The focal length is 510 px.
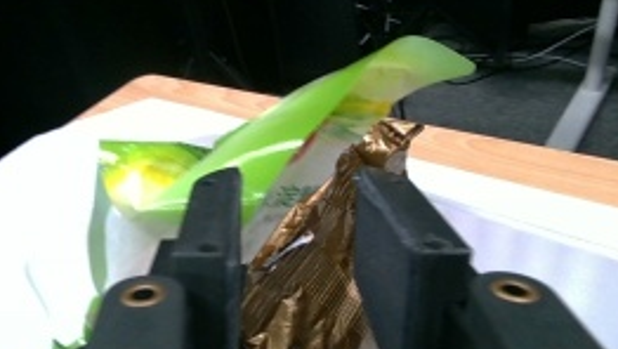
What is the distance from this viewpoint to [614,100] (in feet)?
5.167

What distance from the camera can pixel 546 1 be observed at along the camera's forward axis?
73.47 inches

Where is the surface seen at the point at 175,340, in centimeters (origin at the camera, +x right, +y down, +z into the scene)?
(-1.6, 2.0, 5.9)

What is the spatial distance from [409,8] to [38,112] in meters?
1.379

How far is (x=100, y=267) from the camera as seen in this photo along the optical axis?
191mm

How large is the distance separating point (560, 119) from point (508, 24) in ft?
1.134

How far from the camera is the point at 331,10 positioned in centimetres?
158.1

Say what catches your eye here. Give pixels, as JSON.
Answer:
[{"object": "brown packet", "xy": [312, 291]}]

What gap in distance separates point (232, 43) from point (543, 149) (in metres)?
1.271

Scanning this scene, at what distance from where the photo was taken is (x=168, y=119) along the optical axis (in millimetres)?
495

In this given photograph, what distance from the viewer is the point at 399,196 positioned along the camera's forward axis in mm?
91

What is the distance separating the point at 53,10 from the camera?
1.169 m

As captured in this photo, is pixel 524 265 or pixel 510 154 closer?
pixel 524 265

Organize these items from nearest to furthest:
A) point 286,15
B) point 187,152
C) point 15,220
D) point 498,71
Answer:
point 187,152
point 15,220
point 286,15
point 498,71

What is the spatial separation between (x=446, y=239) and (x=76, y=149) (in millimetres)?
461

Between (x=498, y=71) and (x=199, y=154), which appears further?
(x=498, y=71)

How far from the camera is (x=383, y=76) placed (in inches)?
7.64

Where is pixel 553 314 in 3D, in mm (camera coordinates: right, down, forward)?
(30, 18, 68)
